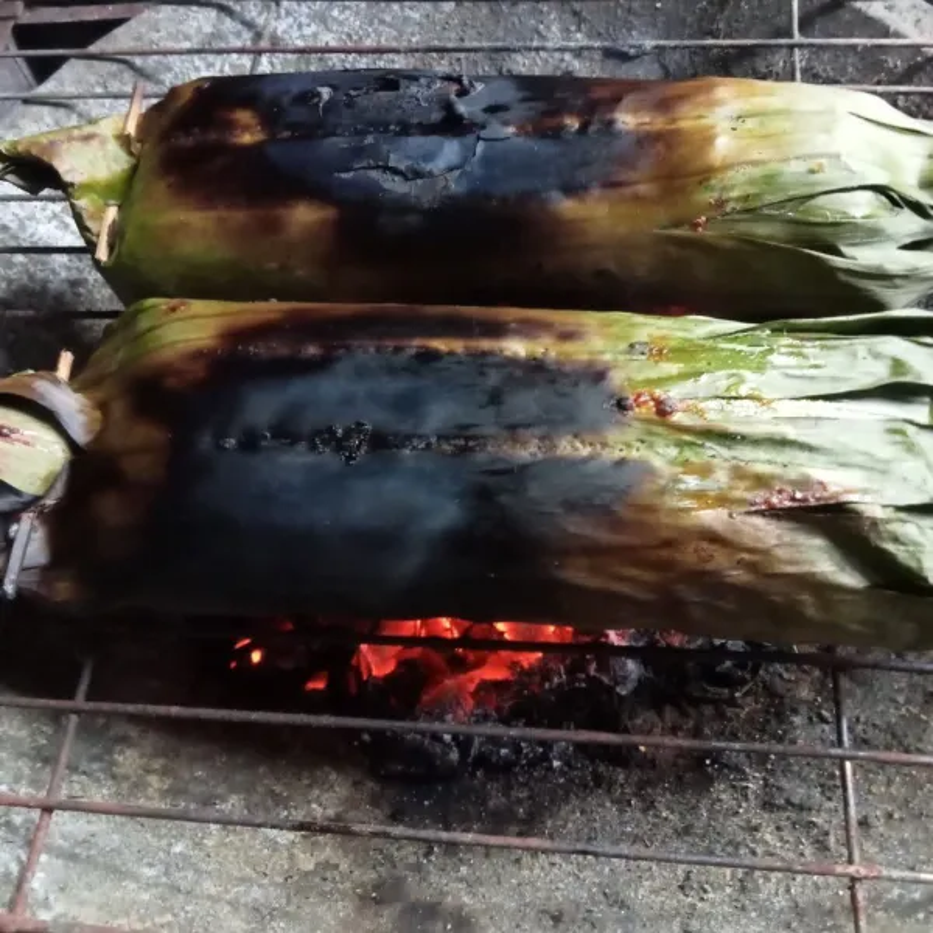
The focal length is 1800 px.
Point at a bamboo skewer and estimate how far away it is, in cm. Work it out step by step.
Position in the image: (114, 207)
Edges: (100, 262), (140, 81)
Size in the image = sqrt((140 - 100)^2 + (262 - 81)^2) = 185 px
Physical size: about 7.5 cm
Depth = focal length * physical size / size in the image = 1800 * 7.5 / 185 = 73.0 cm
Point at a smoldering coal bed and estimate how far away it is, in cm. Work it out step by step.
Position in the image: (493, 689)
Edges: (227, 684), (750, 689)
Size in the image = sqrt((750 - 227)^2 + (689 - 684)^2) = 523 px
Physical size: about 22.0 cm
Depth = focal length * physical size / size in the image = 1800 * 22.0 / 523 = 75.7 cm
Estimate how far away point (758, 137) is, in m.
0.688
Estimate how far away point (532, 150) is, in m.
0.700
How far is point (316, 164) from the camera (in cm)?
70.6
